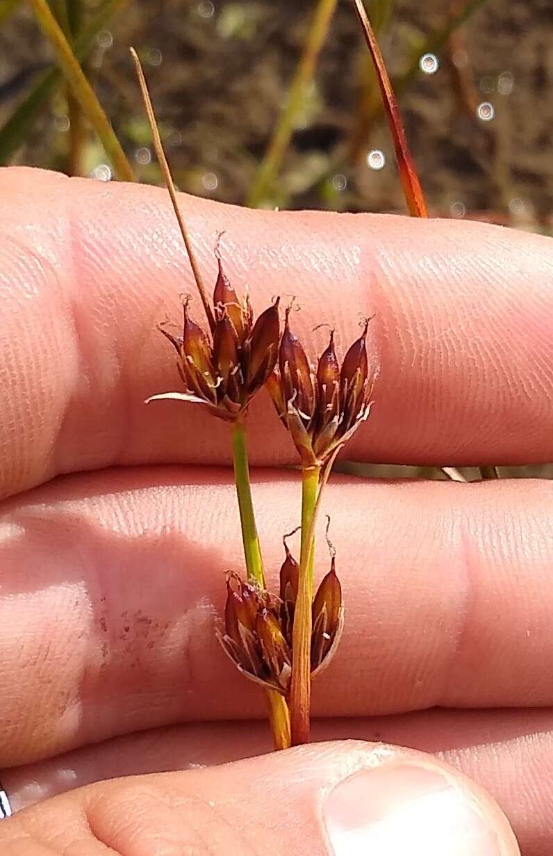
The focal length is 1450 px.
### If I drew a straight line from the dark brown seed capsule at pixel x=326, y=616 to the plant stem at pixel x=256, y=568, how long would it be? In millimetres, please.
approximately 6 millimetres

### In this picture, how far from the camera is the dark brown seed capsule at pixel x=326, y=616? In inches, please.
approximately 3.9 inches

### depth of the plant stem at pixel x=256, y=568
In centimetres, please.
approximately 9.7 centimetres

